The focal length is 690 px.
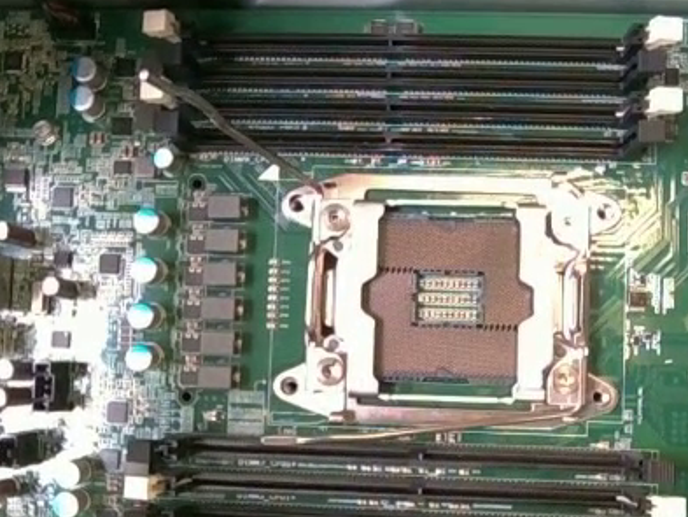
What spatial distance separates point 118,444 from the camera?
213 mm

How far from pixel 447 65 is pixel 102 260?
0.124m

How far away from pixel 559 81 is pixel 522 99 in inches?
0.48

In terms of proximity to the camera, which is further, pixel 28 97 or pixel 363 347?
pixel 28 97

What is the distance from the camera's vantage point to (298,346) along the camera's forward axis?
0.212 m

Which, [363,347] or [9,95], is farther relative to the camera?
[9,95]

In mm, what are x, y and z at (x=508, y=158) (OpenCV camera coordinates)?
(51, -30, 213)

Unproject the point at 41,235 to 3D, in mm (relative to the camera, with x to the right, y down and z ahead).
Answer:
(-96, -7, 226)

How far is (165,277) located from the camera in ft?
0.718

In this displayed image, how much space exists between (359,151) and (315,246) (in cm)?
3.3

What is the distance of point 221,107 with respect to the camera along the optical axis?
0.223m

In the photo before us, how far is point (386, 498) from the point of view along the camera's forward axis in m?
0.201

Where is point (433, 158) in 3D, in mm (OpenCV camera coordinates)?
(28, -31, 215)

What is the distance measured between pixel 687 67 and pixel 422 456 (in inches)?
5.69

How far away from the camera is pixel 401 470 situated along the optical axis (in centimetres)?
20.1

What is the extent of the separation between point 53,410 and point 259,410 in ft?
0.206

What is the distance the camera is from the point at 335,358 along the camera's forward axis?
205 millimetres

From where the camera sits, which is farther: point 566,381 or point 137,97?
point 137,97

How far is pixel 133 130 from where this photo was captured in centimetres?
22.8

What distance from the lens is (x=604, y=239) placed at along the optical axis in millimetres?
207

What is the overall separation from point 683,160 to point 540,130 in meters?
0.045
